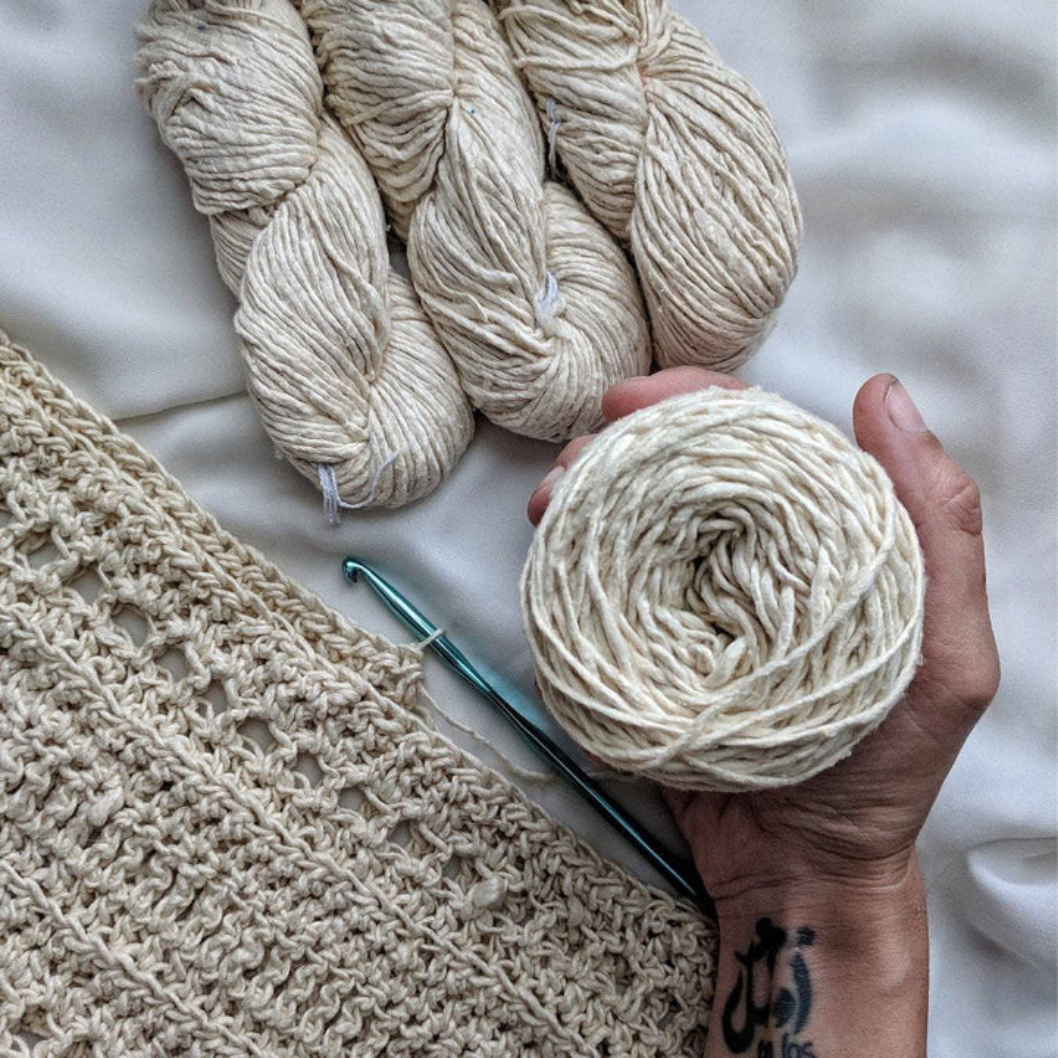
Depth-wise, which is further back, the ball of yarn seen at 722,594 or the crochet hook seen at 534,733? crochet hook
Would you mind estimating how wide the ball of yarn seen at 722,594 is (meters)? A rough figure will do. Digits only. 0.10
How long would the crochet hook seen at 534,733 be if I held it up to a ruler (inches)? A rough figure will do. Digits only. 6
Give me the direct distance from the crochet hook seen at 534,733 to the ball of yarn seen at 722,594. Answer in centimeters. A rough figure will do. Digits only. 10
